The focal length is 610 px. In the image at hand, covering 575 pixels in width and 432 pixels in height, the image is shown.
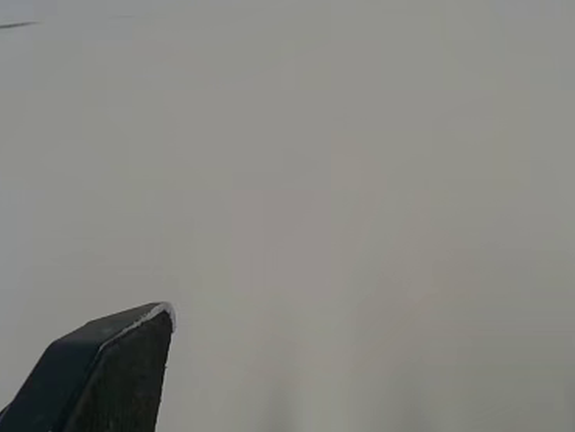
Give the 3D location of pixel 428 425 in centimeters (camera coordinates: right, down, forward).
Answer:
(3.5, 5.2, 14.8)

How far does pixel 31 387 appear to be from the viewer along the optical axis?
6.8cm

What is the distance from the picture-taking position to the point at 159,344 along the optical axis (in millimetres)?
97

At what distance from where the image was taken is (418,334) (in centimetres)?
16.5

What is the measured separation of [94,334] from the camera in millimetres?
80

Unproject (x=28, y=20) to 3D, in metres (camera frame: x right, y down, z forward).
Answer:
(-0.125, -0.094, 0.315)

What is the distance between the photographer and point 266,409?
156 mm

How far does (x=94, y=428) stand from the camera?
68 millimetres

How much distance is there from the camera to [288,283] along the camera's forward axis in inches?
7.17

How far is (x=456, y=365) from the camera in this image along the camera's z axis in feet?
0.514

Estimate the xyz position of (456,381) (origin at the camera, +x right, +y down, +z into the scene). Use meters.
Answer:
(0.044, 0.043, 0.154)

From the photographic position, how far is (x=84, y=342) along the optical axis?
77mm
